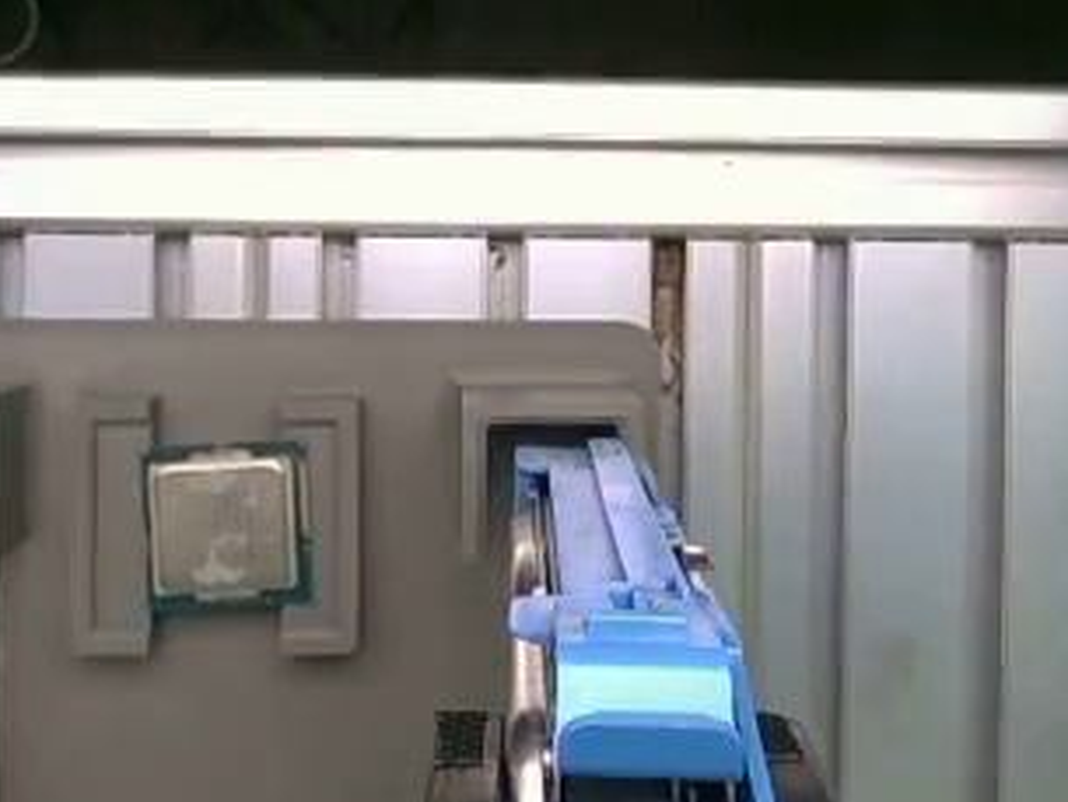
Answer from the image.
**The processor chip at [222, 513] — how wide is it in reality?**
Approximately 34 mm.

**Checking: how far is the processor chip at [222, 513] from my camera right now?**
310 mm or so.

